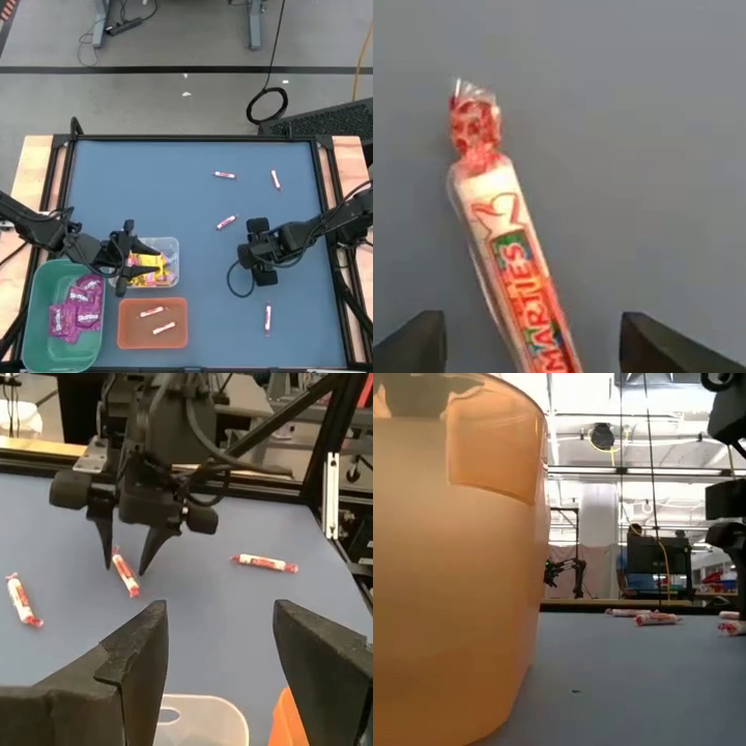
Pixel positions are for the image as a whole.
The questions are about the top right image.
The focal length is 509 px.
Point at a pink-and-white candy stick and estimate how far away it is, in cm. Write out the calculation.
Position in the image: (517, 298)
Opposite edges: (493, 313), (555, 293)
Size in pixels = sqrt((555 - 493)^2 + (313 - 293)^2) = 65 px
Physical size ≈ 1.4 cm
Distance from the camera = focal length * physical size / size in pixels = 509 * 1.4 / 65 = 11.0 cm
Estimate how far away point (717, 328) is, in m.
0.121
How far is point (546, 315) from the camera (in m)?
0.101
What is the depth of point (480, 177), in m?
0.099
